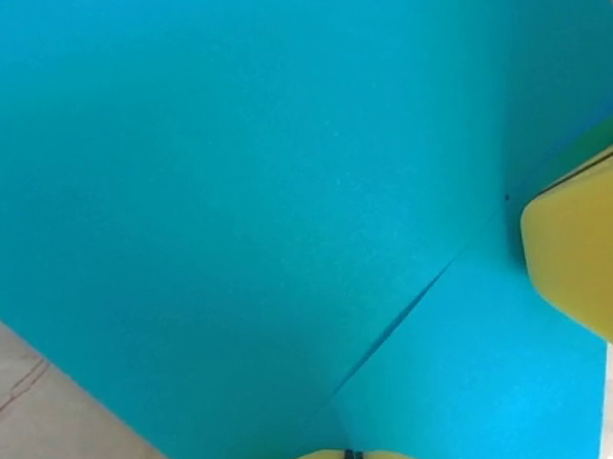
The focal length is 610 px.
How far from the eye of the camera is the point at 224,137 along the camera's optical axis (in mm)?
83

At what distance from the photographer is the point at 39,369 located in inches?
3.18

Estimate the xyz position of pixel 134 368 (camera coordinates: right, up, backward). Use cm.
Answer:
(-2.3, -1.9, -8.4)

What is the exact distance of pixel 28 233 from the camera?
0.078 meters

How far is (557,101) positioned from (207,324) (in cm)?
6.5

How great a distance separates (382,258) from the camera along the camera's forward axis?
91 mm

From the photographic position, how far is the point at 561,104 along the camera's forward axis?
0.096 meters

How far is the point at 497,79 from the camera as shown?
0.305 ft

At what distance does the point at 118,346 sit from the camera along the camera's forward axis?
0.272 ft

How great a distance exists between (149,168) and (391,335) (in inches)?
1.70

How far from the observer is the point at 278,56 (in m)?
0.084

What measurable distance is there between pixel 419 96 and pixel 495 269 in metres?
0.030

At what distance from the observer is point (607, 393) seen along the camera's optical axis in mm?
107

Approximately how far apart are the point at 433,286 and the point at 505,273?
0.52 inches

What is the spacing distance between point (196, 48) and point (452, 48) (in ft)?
0.123

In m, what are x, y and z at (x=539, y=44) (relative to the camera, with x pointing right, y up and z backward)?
(0.037, 0.029, -0.094)

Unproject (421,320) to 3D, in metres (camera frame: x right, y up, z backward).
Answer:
(0.018, -0.014, -0.095)

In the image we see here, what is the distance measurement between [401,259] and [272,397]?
0.028m
